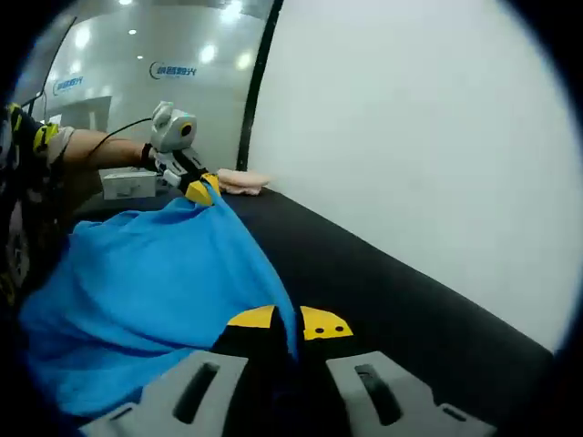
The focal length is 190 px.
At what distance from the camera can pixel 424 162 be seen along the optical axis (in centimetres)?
28.4

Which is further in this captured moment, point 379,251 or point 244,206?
point 244,206

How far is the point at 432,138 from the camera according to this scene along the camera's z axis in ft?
0.86

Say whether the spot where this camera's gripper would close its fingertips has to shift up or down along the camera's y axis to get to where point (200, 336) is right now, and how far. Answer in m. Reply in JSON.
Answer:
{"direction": "down", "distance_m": 0.032}

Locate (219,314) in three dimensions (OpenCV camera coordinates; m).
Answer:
(-0.058, 0.077, 0.133)

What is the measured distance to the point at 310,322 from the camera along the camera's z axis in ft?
0.28

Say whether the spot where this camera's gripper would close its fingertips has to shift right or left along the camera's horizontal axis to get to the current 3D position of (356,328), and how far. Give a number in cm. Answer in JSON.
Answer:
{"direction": "right", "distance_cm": 5.9}

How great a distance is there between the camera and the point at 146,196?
44.8 centimetres

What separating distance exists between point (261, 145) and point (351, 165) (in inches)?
19.74

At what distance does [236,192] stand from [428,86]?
1.966ft

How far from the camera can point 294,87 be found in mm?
586

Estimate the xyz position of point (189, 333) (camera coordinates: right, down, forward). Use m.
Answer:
(-0.075, 0.086, 0.110)

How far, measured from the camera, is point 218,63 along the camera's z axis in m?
0.67

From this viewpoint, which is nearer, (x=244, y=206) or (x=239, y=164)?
(x=244, y=206)

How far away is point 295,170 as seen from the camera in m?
0.62

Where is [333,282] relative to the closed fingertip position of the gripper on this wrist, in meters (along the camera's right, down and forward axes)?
(0.048, 0.034, 0.123)

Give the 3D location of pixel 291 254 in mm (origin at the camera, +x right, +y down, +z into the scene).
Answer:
(0, 59, 311)

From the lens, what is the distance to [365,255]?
34.4cm

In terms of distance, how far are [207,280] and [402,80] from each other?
1.606 ft

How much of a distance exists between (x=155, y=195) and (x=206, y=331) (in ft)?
1.69

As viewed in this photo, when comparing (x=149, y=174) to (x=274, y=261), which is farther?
(x=149, y=174)

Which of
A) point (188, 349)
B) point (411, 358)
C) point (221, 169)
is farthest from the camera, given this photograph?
point (221, 169)

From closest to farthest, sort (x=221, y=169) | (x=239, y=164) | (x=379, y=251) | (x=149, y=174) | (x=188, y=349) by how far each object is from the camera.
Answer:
1. (x=188, y=349)
2. (x=379, y=251)
3. (x=149, y=174)
4. (x=221, y=169)
5. (x=239, y=164)

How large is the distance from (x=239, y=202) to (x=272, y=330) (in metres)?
0.49

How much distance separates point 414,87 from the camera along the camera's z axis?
0.855 ft

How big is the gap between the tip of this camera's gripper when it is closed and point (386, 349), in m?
0.12

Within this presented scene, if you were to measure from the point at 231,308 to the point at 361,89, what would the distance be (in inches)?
19.91
